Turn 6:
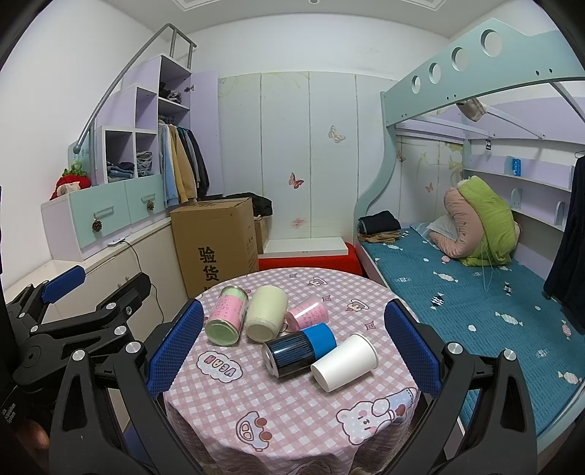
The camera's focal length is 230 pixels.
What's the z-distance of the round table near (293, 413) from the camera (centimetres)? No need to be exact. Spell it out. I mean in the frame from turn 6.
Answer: twenty-five centimetres
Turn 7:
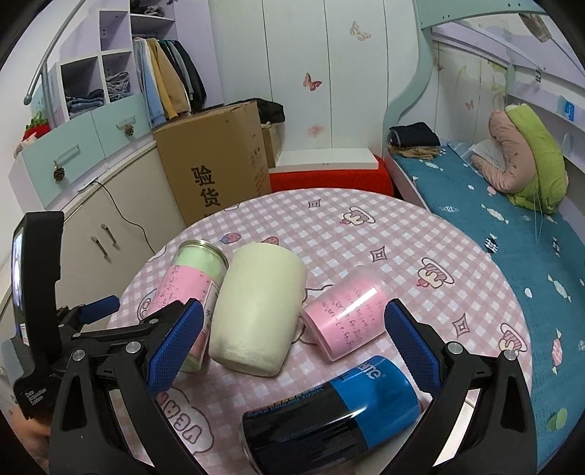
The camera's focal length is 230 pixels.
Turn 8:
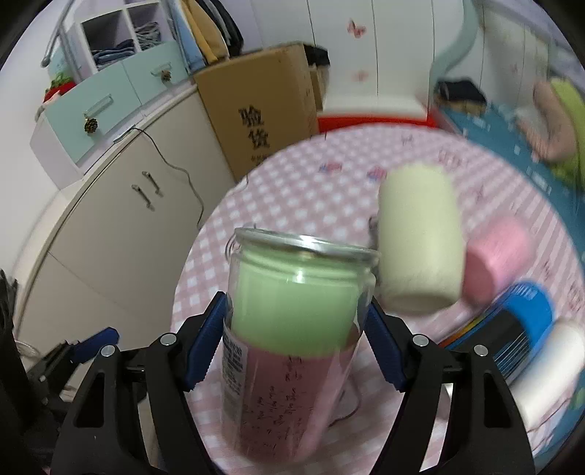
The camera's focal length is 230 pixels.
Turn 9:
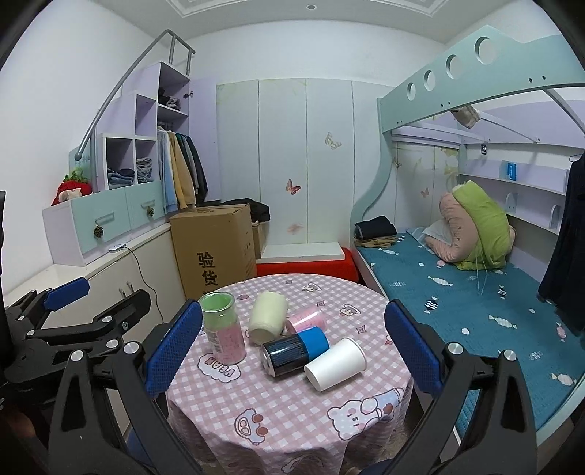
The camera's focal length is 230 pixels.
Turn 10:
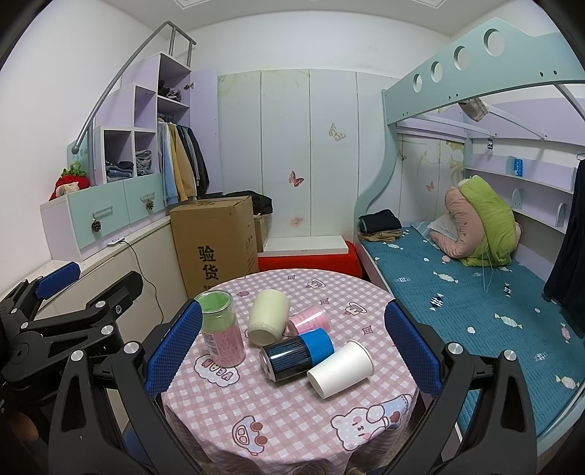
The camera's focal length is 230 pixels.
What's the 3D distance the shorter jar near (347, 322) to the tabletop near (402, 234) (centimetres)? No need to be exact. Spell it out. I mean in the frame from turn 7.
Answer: twenty centimetres
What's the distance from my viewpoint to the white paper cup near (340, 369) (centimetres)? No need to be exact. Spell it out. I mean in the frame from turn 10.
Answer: twenty-eight centimetres
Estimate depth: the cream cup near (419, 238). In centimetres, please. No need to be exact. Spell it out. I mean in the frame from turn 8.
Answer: thirteen centimetres
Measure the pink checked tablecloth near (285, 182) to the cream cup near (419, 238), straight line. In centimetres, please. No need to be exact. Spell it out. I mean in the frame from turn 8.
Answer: twenty-one centimetres
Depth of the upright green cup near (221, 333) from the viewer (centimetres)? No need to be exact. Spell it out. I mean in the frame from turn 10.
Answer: thirty-two centimetres
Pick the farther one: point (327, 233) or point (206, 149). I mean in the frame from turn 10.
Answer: point (327, 233)
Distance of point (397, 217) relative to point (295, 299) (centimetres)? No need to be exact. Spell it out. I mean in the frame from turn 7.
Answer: twenty-four centimetres
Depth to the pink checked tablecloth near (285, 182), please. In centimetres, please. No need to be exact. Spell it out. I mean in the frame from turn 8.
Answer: thirty centimetres
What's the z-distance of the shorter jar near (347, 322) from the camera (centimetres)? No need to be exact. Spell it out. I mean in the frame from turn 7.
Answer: sixteen centimetres
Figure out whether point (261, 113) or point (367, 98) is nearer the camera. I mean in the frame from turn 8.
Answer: point (261, 113)
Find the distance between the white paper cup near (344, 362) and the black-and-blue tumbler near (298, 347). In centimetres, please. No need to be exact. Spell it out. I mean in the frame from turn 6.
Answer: seven centimetres
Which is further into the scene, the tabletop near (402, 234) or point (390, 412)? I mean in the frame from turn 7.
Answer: the tabletop near (402, 234)
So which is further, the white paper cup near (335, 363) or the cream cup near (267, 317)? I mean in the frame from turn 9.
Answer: the cream cup
